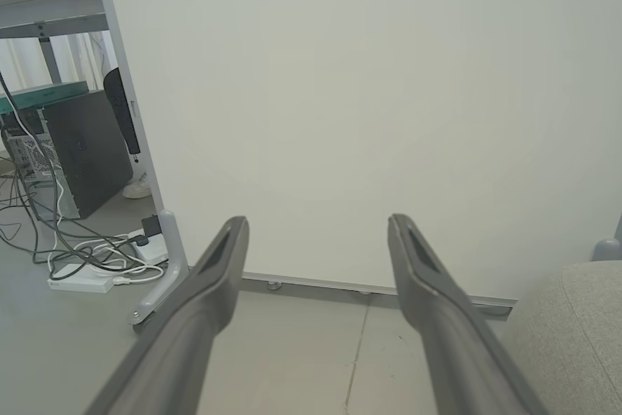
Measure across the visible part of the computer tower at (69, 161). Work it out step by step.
True span ~ 44.4 cm
Endpoints: (53, 103), (85, 217)
Apparent span = sqrt((85 - 53)**2 + (217 - 103)**2) = 118 px
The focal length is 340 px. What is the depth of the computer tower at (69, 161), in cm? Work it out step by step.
Depth = focal length * true span / apparent span = 340 * 44.4 / 118 = 127.9 cm
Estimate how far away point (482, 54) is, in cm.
53.6
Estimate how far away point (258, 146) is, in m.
0.690
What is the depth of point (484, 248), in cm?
66.7
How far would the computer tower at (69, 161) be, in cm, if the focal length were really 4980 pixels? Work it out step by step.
Depth = focal length * true span / apparent span = 4980 * 44.4 / 118 = 1873.8 cm
